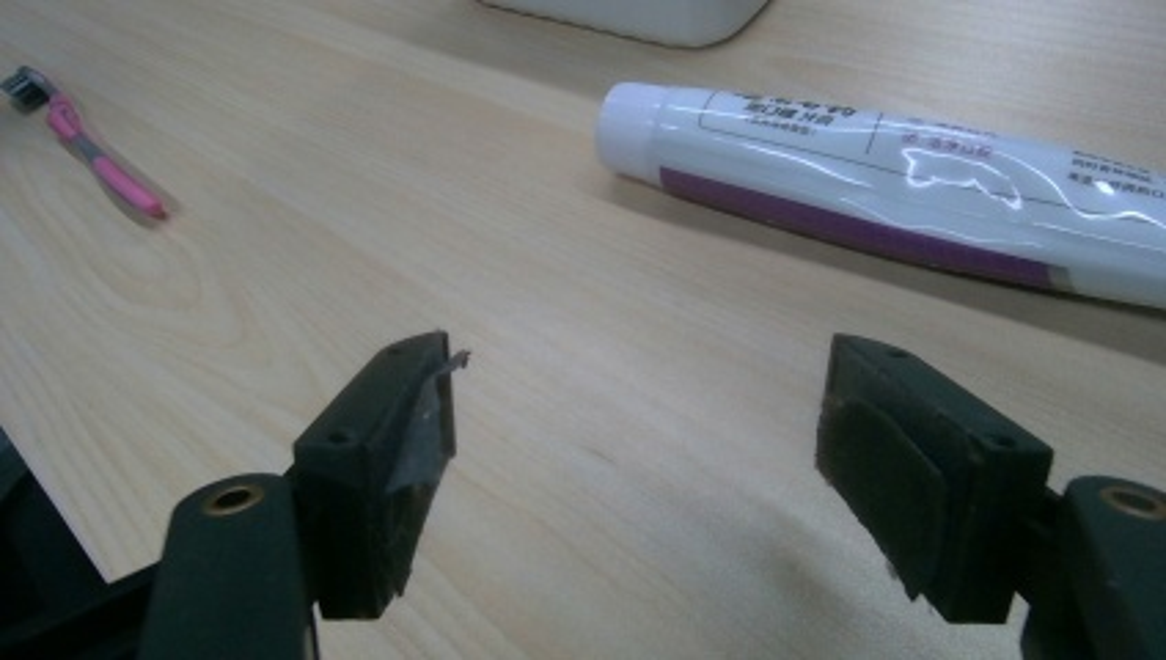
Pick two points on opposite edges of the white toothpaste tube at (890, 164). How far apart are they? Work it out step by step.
Real size ≈ 3.3 cm
Endpoints: (874, 250), (900, 118)
Size in the image = √((900 - 874)² + (250 - 118)²) = 135 px
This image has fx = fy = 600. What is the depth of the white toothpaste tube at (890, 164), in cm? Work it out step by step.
Distance = focal length × real size / size in the image = 600 × 3.3 / 135 = 14.7 cm
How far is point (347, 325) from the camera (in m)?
0.18
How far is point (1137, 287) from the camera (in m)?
0.13
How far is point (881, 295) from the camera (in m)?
0.16
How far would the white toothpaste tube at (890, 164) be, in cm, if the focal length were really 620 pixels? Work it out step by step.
Distance = focal length × real size / size in the image = 620 × 3.3 / 135 = 15.2 cm
